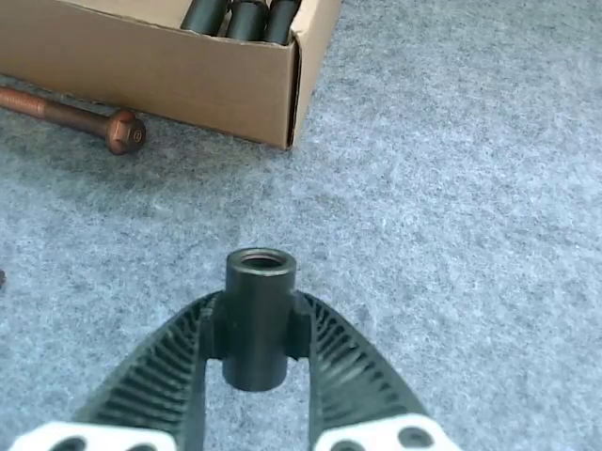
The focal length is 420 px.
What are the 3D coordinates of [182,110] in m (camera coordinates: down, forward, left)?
(-0.052, 0.194, 0.057)

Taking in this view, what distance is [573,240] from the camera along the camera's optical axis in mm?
196

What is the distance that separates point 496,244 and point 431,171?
0.045m

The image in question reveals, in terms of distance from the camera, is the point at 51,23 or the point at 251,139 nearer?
the point at 51,23

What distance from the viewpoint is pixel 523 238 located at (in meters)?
0.195

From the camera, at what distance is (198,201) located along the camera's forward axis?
0.626ft

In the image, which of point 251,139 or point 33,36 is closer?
point 33,36

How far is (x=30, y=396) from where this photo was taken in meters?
0.152

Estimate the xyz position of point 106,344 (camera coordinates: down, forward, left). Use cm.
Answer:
(4.5, 16.2, 7.6)

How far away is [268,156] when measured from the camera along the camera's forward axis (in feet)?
0.670

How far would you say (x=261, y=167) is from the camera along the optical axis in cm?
20.1

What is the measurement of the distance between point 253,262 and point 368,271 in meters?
0.076

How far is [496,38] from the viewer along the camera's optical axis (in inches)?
9.86

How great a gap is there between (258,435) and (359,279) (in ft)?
0.234

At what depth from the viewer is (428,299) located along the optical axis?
179 mm

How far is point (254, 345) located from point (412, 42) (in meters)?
0.204

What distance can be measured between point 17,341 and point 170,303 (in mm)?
57

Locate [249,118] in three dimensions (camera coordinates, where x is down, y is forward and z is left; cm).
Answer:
(-4.8, 19.0, 2.6)

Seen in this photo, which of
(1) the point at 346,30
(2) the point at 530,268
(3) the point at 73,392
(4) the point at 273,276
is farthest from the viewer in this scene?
(1) the point at 346,30

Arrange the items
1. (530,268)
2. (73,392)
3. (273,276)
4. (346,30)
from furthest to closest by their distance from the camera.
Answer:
1. (346,30)
2. (530,268)
3. (73,392)
4. (273,276)

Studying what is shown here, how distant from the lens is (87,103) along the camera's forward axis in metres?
0.203

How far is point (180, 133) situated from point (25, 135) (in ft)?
0.232
